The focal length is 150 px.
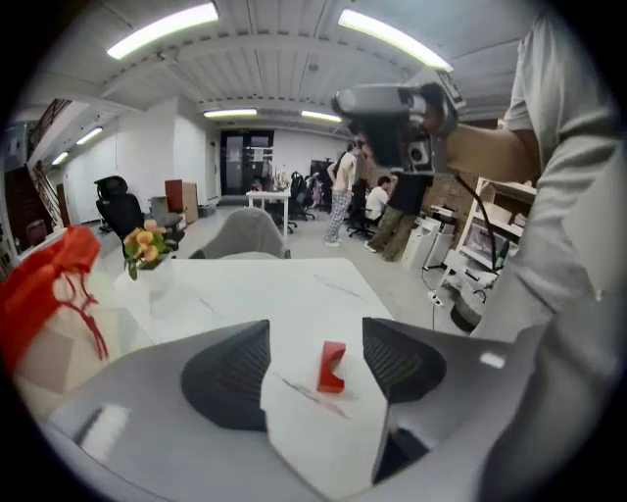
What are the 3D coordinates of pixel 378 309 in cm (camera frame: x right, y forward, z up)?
(13.1, 28.7, -12.9)

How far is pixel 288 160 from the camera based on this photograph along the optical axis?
4628 mm

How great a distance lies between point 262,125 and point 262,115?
1.819 feet

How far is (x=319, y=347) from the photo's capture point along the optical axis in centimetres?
20.9

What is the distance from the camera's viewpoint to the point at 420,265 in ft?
6.642

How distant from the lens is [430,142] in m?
0.130

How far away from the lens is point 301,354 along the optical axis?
197 millimetres

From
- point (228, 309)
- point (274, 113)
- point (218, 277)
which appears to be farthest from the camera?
point (274, 113)

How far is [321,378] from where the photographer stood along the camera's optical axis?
14.3 centimetres

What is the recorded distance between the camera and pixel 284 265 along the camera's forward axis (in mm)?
401

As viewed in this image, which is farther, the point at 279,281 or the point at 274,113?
the point at 274,113

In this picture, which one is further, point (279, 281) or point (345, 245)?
point (345, 245)

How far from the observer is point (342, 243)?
2.568 m

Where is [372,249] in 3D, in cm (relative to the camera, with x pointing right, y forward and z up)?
(92.7, 236.9, -1.6)

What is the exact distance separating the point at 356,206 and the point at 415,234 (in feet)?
4.376

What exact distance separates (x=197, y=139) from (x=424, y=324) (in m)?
5.486

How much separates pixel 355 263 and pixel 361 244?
28.95 inches

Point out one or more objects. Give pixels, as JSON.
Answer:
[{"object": "block", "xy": [331, 367]}]
